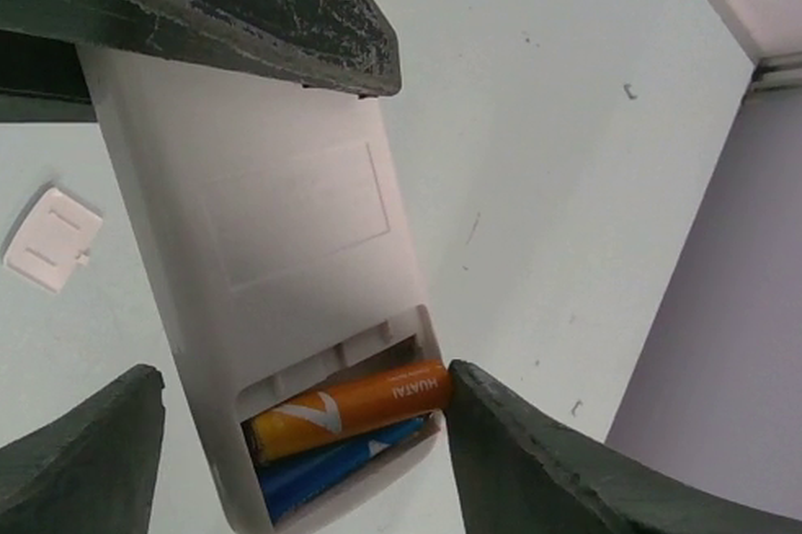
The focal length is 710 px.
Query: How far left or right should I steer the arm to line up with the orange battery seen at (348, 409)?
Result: 9 mm to the right
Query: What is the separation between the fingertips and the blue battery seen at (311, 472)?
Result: ~25 mm
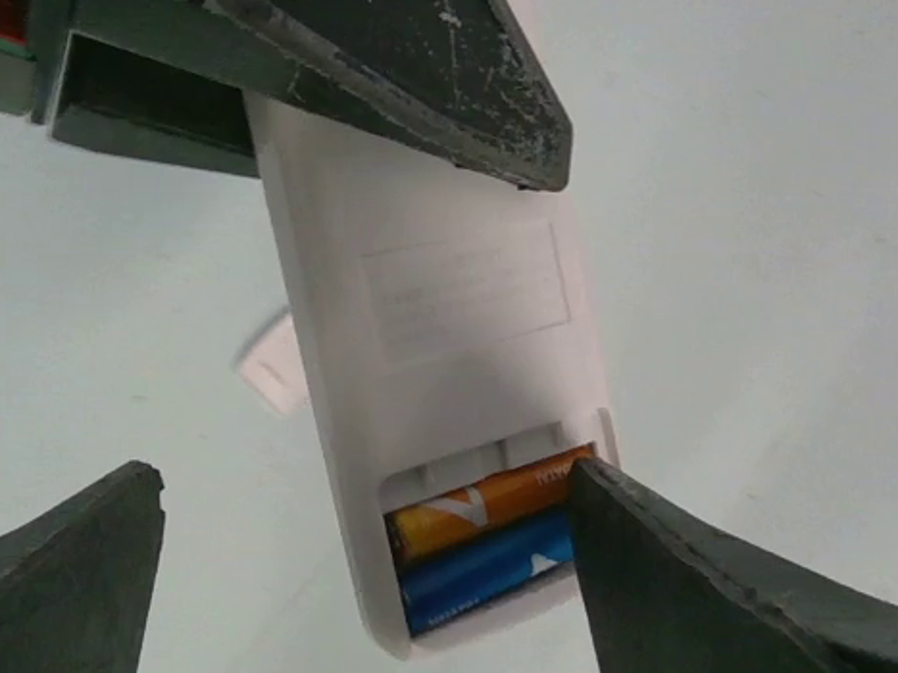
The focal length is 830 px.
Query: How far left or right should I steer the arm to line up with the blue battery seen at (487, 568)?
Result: 21 mm to the right
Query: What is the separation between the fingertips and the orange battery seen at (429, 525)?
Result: ~18 mm
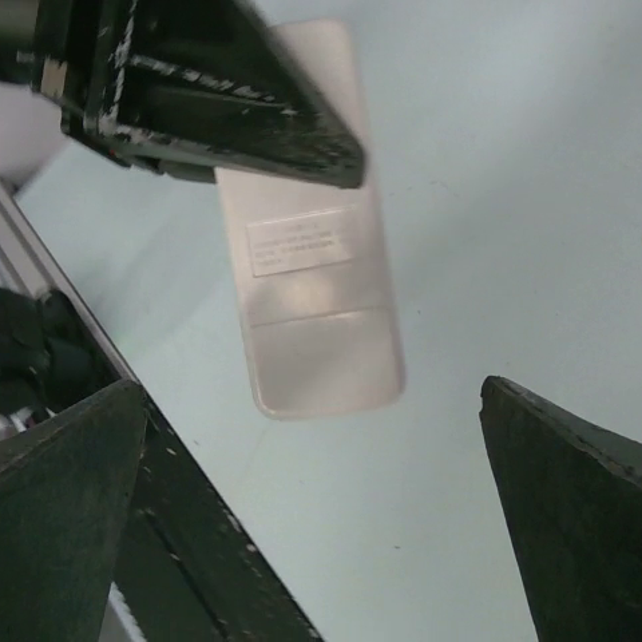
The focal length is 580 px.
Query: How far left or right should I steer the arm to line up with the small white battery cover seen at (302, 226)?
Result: 3 mm to the left
